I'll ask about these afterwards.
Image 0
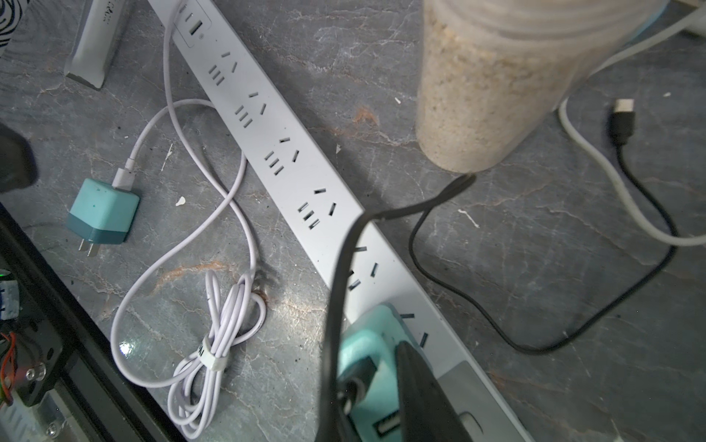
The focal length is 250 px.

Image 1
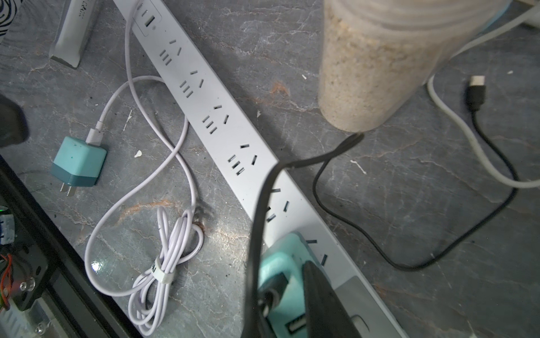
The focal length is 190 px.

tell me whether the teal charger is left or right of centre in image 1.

left

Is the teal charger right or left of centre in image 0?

left

